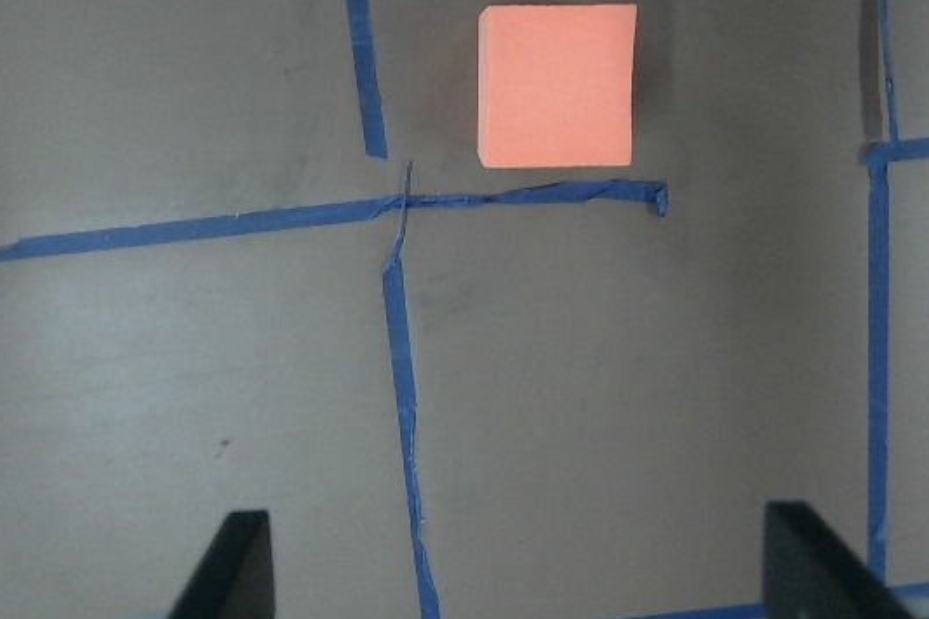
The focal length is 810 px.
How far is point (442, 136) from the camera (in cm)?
38.2
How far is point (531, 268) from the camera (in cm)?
39.6
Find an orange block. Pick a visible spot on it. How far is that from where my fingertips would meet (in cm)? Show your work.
Where the fingertips would meet: at (512, 524), depth ≈ 16.0 cm
Orange block: at (555, 61), depth ≈ 31.7 cm
Ahead = object depth - fingertip depth = 31.7 - 16.0 = 15.7 cm
Right of the fingertips ≈ 2.9 cm
Down from the fingertips ≈ -12.5 cm
Straight-line distance = sqrt(ahead^2 + right^2 + down^2) = sqrt(15.7^2 + 2.9^2 + (-12.5)^2) = 20.3 cm
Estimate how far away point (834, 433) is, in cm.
41.7
